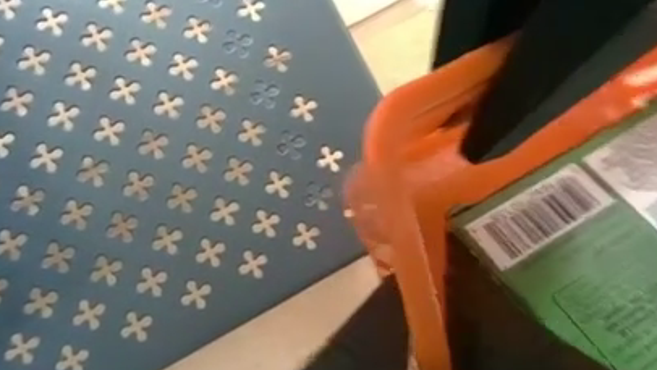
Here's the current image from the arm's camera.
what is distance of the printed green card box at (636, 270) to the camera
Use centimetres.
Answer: 10.3
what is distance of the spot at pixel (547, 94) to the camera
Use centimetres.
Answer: 7.8
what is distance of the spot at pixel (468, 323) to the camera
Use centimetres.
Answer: 8.5
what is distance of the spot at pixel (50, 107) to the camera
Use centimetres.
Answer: 14.1
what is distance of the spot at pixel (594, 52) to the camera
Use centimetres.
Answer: 6.9
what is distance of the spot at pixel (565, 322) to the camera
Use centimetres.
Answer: 9.7
